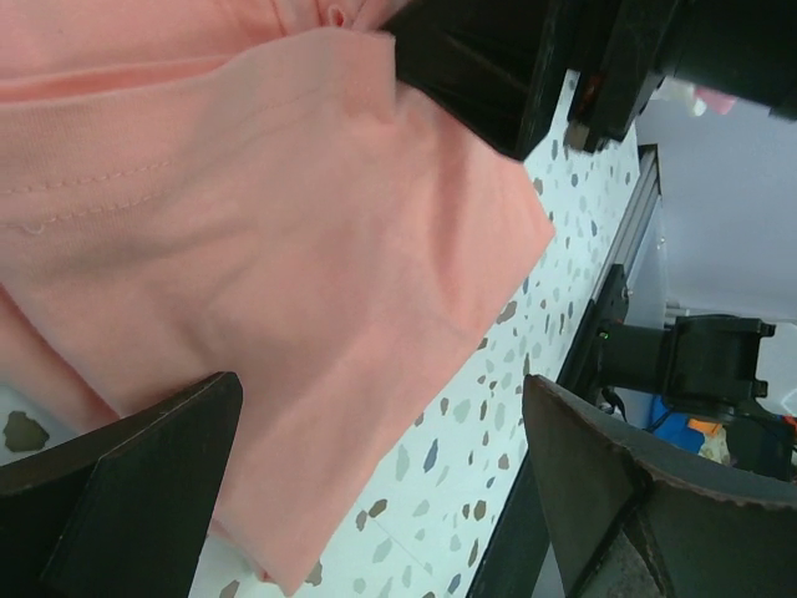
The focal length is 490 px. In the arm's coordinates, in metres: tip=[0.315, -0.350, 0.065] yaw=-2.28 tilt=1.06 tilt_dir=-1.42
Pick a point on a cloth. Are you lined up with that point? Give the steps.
Cloth: pixel (231, 196)
Going straight down, the gripper lands at: (296, 362)
Offset right in the image ~ -0.024 m
Offset up in the image ~ 0.056 m
Image right, in the arm's axes = (cos(yaw), sin(yaw)) = (cos(-2.28), sin(-2.28)) = (-0.651, -0.759)
Image up, in the arm's axes = (-sin(yaw), cos(yaw)) = (0.759, -0.651)
Move = offset right * image right + offset up * image up = -0.024 * (-0.651, -0.759) + 0.056 * (0.759, -0.651) = (0.058, -0.018) m
Goal = tip + move = (0.315, -0.350) + (0.058, -0.018) = (0.373, -0.368) m
Distance to move = sqrt(0.058**2 + (-0.018)**2) = 0.061 m
Lined up (within 0.02 m)? 0.061 >= 0.02, so no
